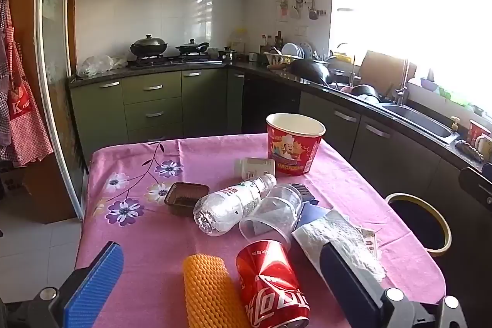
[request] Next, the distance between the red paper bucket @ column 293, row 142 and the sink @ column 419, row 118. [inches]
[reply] 39.9 in.
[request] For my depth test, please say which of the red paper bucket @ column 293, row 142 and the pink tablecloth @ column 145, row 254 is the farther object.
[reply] The red paper bucket.
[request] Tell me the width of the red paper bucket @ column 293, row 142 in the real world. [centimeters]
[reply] 11.3 cm.
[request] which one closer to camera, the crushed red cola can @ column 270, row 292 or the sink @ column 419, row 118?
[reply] The crushed red cola can.
